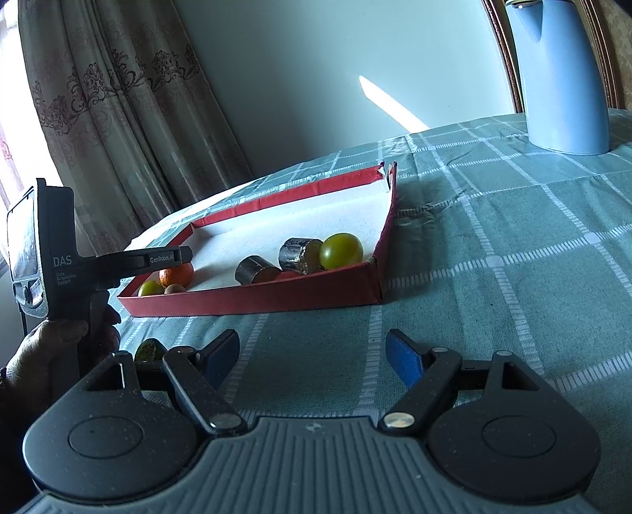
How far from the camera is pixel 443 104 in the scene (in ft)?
2.80

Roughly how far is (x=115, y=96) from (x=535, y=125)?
125.5 cm

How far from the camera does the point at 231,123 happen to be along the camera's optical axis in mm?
1289

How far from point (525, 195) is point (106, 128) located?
3.831 feet

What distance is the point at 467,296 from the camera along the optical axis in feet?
0.55

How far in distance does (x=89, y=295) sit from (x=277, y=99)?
1204 mm

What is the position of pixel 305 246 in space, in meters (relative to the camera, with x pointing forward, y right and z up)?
(0.228, -0.005, 0.013)

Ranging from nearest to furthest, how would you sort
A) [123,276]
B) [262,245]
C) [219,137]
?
[123,276] → [262,245] → [219,137]

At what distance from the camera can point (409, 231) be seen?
255 mm

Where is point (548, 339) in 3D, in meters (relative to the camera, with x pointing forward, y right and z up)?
(0.115, 0.125, -0.040)

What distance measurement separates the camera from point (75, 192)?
75.2cm

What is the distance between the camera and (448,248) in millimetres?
213

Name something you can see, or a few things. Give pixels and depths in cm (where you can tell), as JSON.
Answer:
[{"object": "checked tablecloth", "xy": [494, 237], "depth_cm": 20.1}, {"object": "blue kettle", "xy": [561, 75]}]

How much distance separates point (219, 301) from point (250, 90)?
1.23m

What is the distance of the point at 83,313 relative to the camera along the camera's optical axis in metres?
0.17

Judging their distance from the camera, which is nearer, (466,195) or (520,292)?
(520,292)

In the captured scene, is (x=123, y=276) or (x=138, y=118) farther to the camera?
(x=138, y=118)

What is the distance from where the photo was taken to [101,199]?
0.87 metres
